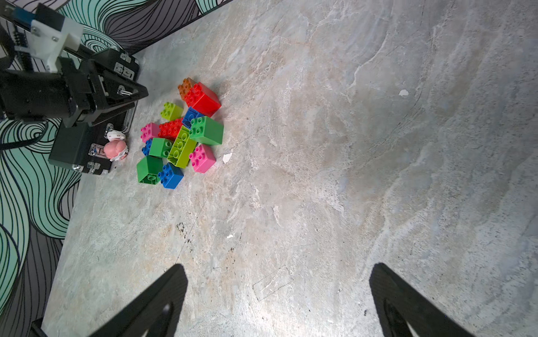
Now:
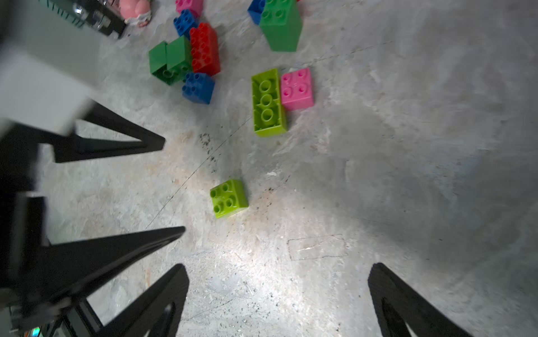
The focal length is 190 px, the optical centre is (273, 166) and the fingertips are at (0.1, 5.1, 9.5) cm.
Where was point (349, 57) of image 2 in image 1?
[256, 136]
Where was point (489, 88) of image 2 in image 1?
[336, 128]
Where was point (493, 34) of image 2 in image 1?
[327, 95]
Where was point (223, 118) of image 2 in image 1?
[189, 206]
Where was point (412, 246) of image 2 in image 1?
[329, 254]
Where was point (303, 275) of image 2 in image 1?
[269, 311]
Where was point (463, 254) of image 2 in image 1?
[359, 246]
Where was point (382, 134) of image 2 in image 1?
[288, 180]
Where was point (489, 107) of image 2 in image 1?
[340, 140]
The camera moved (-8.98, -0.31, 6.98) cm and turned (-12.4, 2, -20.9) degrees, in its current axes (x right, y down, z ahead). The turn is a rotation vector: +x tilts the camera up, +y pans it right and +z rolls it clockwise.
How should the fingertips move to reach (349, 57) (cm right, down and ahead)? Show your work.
In image 1: (256, 136)
Lens distortion: small
Without the rotation = (256, 136) rotated by (12.4, -2, 20.9) degrees = (269, 87)
Shift in x = 269 - 349 = -80 px
Pixels from centre = 269 - 273 = -4 px
Depth = (focal length * move right - pixels from centre * move ahead) / shift = (190 * (-8.98) - (-4) * 6.98) / (-80) = (-1706.2 - (-27.92)) / (-80) = -1678.28 / (-80) = 21.0 cm
Right of the camera ~ 8.3 cm
Down from the camera ~ -11.2 cm
Offset = (right, down, depth) - fingertips = (8.3, -11.2, 21.0) - (0.1, 5.1, 9.5) = (8.2, -16.3, 11.5) cm
Between the fingers? no
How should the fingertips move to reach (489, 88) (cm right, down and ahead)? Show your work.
In image 1: (336, 128)
Lens distortion: small
Without the rotation = (336, 128) rotated by (12.4, -2, 20.9) degrees = (349, 110)
Shift in x = 349 - 489 = -140 px
Pixels from centre = 349 - 273 = 76 px
Depth = (focal length * move right - pixels from centre * move ahead) / shift = (190 * (-8.98) - 76 * 6.98) / (-140) = (-1706.2 - 530.48) / (-140) = -2236.68 / (-140) = 16.0 cm
Right of the camera ~ 18.3 cm
Down from the camera ~ -6.2 cm
Offset = (right, down, depth) - fingertips = (18.3, -6.2, 16.0) - (0.1, 5.1, 9.5) = (18.2, -11.3, 6.5) cm
Between the fingers? no
